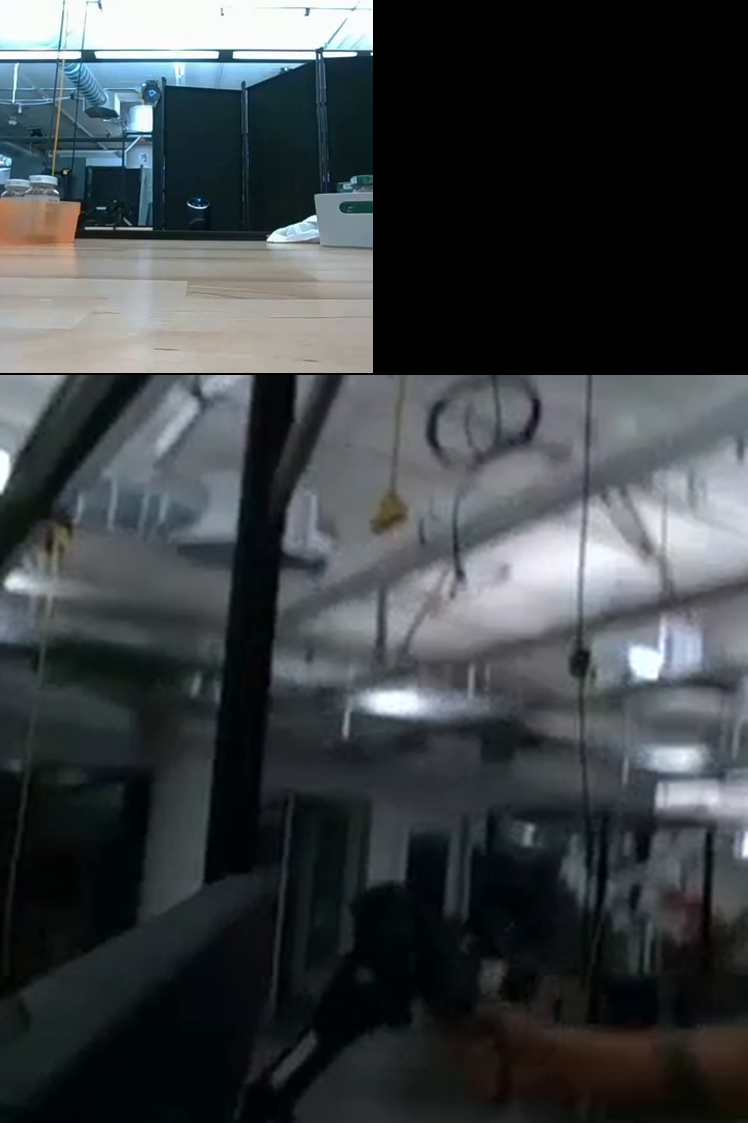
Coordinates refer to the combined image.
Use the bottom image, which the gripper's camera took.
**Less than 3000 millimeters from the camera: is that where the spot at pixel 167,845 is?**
Nope

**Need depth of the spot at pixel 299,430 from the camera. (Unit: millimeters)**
943 millimeters

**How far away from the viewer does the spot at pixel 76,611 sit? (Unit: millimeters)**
5336 millimeters

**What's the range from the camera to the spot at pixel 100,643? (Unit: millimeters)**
5324 millimeters

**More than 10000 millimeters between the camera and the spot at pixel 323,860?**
Nope

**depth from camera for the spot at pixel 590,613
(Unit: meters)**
4.844 meters

